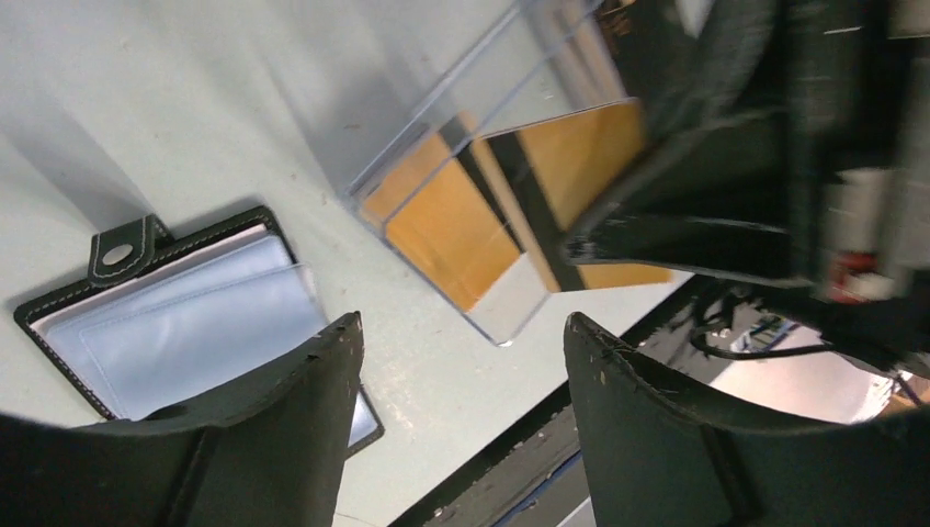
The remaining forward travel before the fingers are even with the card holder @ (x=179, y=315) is 1.3 in.
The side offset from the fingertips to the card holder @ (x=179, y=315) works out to 4.9 in left.
